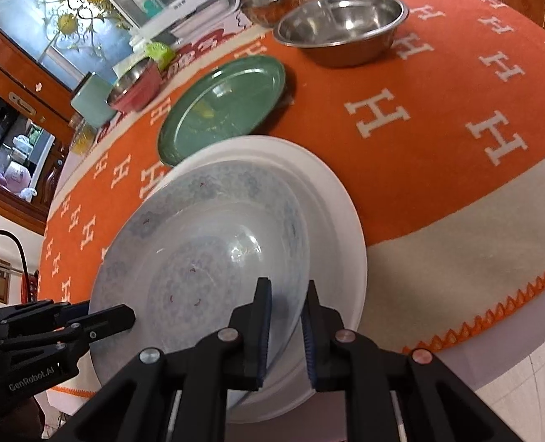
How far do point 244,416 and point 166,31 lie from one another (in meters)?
0.716

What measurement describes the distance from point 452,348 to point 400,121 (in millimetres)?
171

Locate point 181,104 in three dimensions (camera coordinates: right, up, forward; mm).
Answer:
(-127, 159, 307)

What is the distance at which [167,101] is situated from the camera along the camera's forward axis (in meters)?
0.372

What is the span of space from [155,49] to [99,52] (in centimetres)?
33.6

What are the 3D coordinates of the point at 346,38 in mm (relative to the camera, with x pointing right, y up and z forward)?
(89, 227, 244)

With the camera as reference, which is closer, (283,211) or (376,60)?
(283,211)

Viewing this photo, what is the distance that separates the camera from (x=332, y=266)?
0.466ft

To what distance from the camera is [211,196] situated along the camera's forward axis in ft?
0.599

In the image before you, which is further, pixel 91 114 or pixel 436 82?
pixel 91 114

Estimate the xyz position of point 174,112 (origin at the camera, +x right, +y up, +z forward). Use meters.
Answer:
(-0.134, 0.146, 0.305)

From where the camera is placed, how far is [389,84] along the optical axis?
0.194 m

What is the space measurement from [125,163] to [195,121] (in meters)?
0.159

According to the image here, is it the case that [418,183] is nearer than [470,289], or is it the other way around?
[470,289]

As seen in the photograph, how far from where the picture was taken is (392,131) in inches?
6.94

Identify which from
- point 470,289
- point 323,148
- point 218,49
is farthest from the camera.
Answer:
point 218,49

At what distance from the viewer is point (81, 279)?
30.3cm

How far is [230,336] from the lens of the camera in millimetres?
77

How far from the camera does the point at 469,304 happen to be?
0.368 ft

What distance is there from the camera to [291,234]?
0.424ft

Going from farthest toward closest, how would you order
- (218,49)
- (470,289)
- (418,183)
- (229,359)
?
(218,49), (418,183), (470,289), (229,359)

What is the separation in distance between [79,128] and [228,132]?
0.572 m

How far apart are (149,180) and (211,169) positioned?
6.53 inches
